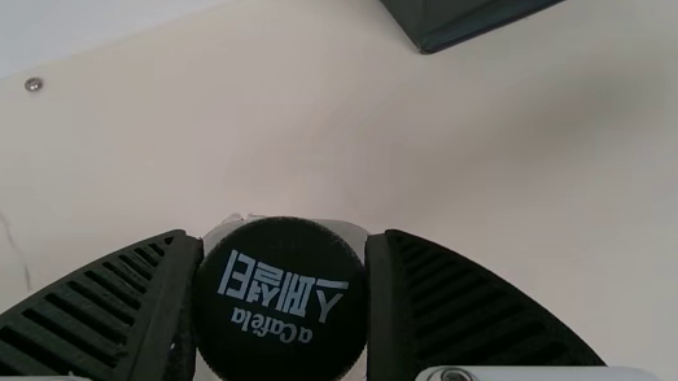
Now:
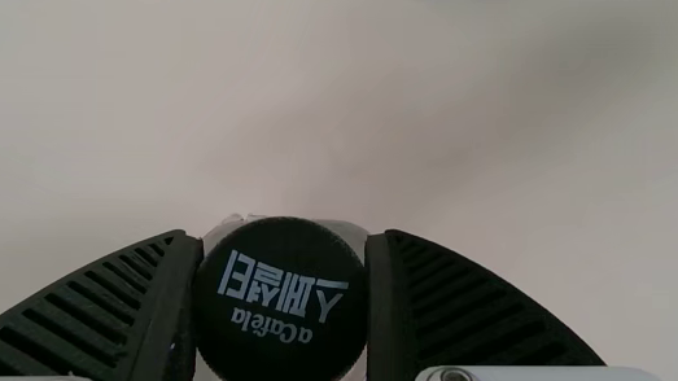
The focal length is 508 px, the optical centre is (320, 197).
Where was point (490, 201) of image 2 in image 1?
[495, 241]
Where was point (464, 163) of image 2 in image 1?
[471, 207]
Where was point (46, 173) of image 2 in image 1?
[95, 217]
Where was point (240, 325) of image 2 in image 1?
moved
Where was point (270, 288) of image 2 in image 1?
moved
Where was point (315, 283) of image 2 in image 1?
moved
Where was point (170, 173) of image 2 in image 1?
[206, 216]
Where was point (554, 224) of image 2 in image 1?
[554, 262]
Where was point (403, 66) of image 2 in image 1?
[414, 119]
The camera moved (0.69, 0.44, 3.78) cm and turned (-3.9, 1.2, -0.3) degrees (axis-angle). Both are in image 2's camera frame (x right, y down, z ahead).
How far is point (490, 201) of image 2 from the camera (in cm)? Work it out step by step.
Same point in image 1: (495, 241)
Lens distortion: small
With the camera's turn undone = (495, 241) rotated by (3.9, -1.2, 0.3) degrees = (482, 207)
Shift in x = 482 - 490 = -8 px, too small to triangulate
Depth by eye: about 33.9 cm
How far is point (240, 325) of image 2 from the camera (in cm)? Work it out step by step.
Same point in image 1: it moved, so can't triangulate
Depth by eye: about 10.5 cm
